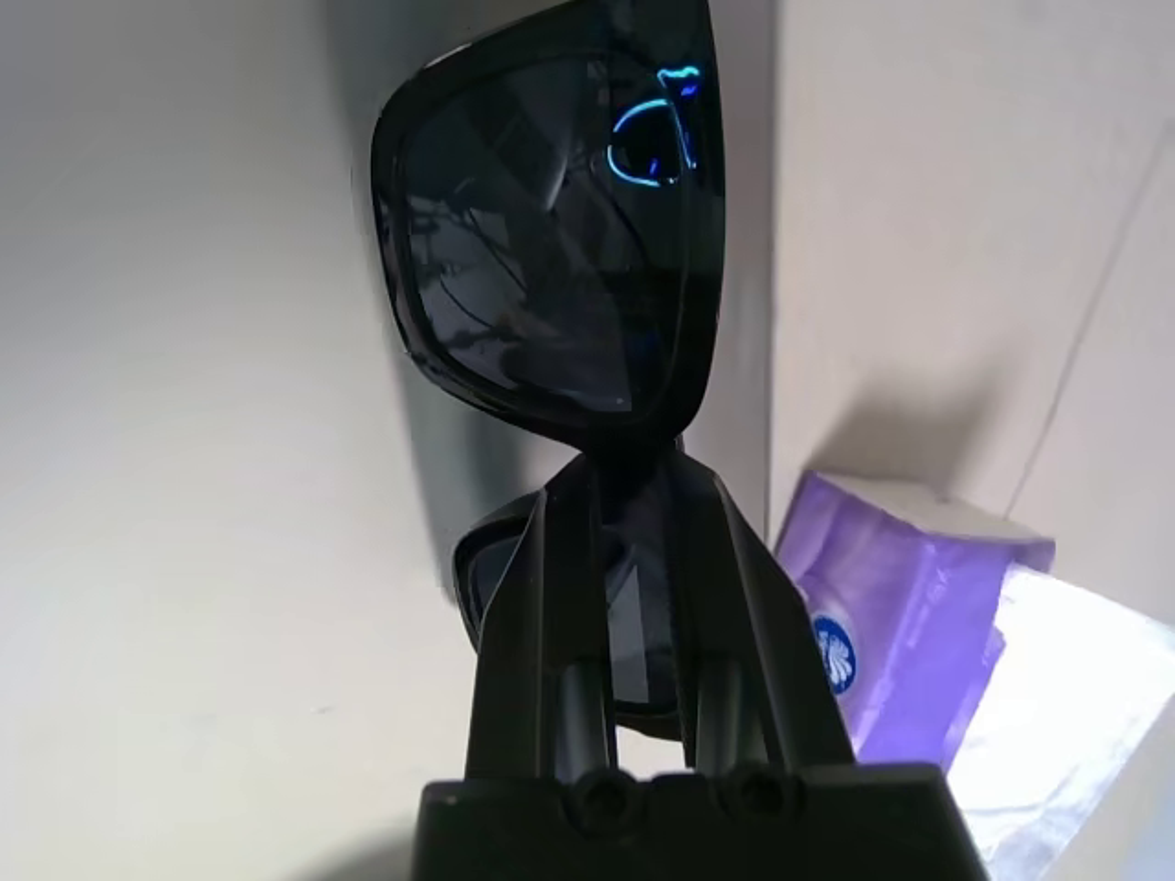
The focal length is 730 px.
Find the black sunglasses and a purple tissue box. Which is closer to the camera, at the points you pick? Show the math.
Black sunglasses: at (553, 241), depth ≈ 11.4 cm
Purple tissue box: at (898, 624), depth ≈ 24.5 cm
Depths: 11.4 < 24.5
Answer: black sunglasses
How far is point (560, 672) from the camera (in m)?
0.084
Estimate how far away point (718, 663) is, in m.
0.084
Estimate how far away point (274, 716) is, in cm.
20.0
